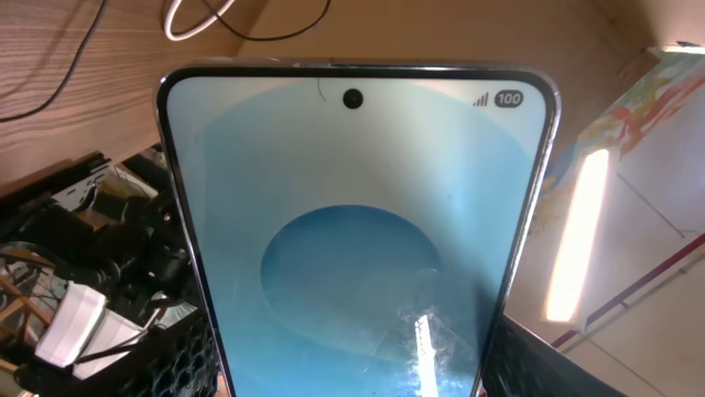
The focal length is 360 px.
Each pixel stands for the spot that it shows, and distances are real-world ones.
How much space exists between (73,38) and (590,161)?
2.431 meters

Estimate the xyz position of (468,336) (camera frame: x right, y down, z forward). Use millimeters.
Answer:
(28, 34, 88)

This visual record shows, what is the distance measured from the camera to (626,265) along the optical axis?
2.246m

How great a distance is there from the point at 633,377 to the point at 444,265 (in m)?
2.784

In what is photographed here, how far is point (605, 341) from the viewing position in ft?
7.267

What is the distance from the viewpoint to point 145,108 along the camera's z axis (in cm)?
60.8

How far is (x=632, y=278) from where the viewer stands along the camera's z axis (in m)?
2.203

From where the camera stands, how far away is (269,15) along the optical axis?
80.7cm

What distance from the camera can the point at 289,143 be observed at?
0.225 feet

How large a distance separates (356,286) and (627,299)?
2.788 m

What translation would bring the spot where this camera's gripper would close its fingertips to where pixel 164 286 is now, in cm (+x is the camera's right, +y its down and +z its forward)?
(-23.9, 7.7, 35.8)

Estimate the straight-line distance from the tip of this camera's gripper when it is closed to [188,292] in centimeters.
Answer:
42.9

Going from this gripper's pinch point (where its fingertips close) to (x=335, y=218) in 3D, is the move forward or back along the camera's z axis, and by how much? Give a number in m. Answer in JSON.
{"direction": "back", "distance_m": 0.020}

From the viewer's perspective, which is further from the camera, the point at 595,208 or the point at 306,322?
the point at 595,208

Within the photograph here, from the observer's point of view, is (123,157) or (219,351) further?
(123,157)

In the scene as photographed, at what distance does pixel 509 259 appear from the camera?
78 mm

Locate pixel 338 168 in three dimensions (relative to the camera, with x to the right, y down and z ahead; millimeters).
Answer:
(-3, -6, 70)

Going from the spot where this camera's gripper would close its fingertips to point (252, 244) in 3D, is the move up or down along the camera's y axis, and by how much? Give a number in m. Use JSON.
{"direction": "up", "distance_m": 0.024}

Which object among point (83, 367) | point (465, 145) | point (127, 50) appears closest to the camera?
point (465, 145)

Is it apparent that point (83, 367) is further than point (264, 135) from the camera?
Yes

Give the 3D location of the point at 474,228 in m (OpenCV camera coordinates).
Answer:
(0.025, 0.006, 0.074)

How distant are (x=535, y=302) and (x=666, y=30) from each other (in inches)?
85.83

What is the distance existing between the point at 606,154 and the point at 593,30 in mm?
1641

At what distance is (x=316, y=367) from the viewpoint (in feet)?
0.307

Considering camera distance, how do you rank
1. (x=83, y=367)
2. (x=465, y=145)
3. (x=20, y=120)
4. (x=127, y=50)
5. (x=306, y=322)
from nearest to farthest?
(x=465, y=145) < (x=306, y=322) < (x=20, y=120) < (x=127, y=50) < (x=83, y=367)

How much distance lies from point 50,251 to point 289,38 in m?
0.624

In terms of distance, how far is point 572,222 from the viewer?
2.003m
